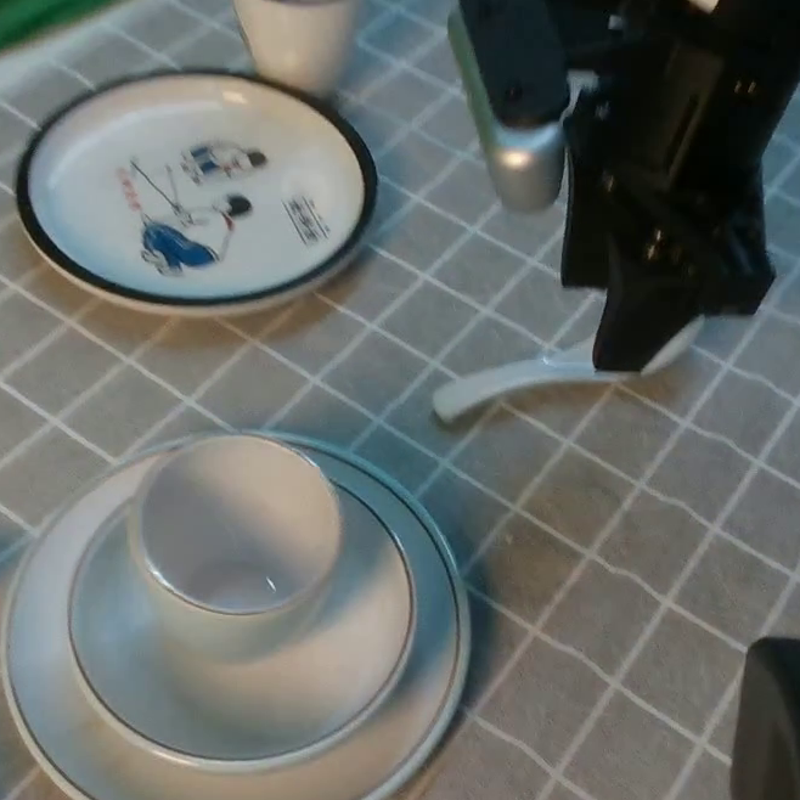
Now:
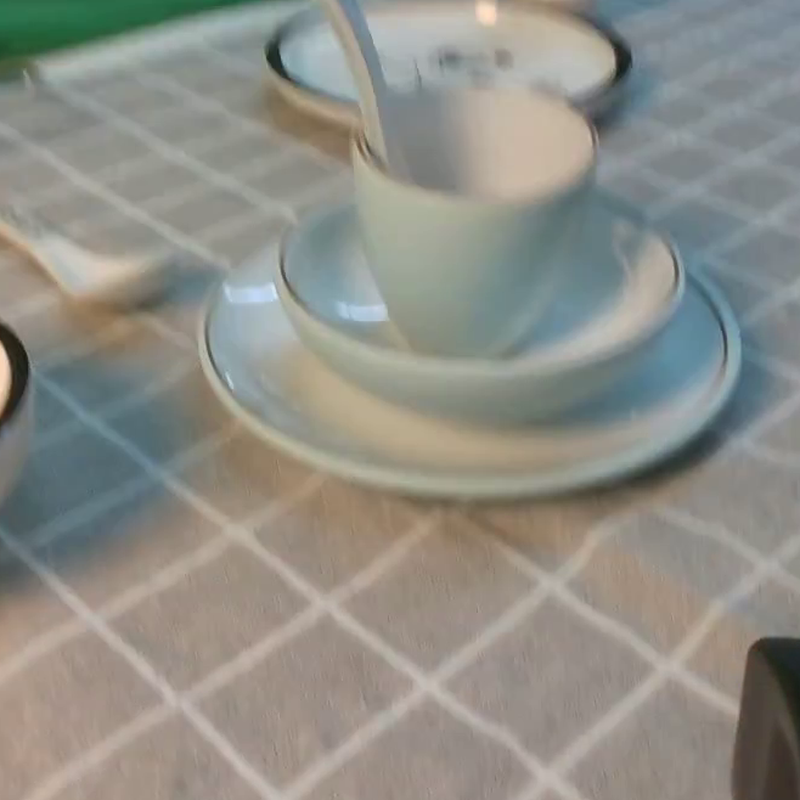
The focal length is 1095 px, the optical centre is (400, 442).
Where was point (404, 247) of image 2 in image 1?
[181, 638]
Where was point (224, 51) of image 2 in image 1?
out of view
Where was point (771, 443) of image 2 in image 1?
[496, 710]
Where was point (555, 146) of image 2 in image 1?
[310, 524]
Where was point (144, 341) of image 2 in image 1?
out of view
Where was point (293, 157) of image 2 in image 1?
[66, 343]
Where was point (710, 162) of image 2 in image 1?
[457, 320]
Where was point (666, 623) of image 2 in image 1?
out of view
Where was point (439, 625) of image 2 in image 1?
out of view
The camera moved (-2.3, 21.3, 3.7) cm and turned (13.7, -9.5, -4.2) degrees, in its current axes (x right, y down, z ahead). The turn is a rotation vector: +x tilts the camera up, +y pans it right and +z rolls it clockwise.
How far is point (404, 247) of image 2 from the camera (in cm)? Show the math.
Same point in image 1: (181, 638)
Lens distortion: small
Corrected for the turn = (181, 638) rotated by (-13.7, 9.5, 4.2) degrees = (333, 908)
Disparity in y = 908 - 247 = 661 px
Pixels from centre = 908 - 442 = 466 px
Depth = (focal length × move down - pixels from centre × move ahead) / disparity = (1095 × 21.3 - 466 × 3.7) / 661 = (23323.5 - 1724.2) / 661 = 21599.3 / 661 = 32.7 cm
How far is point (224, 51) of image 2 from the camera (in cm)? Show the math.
Same point in image 1: out of view, so can't triangulate
Depth by eye ≈ 63.9 cm
